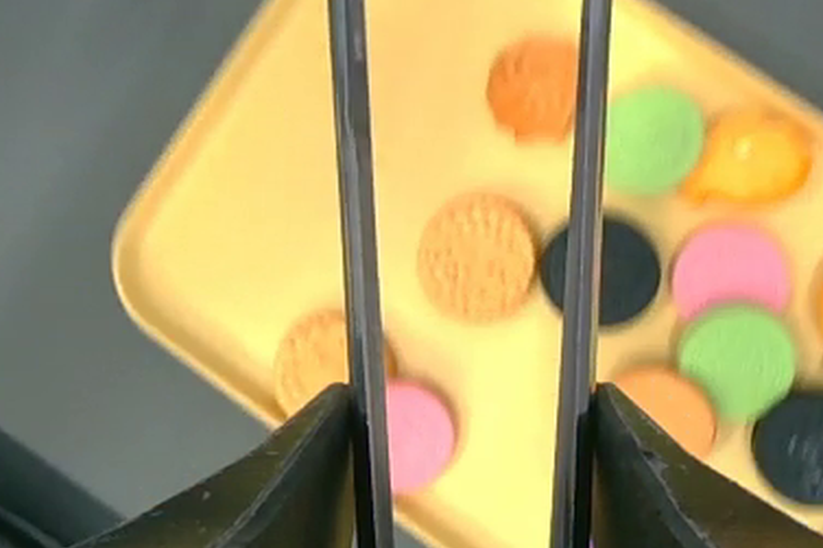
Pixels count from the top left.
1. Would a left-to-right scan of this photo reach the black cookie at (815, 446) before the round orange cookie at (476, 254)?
No
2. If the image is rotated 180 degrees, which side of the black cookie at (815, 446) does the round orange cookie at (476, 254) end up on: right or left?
Right
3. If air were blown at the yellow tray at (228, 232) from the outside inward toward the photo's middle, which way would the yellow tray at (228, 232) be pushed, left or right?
Right
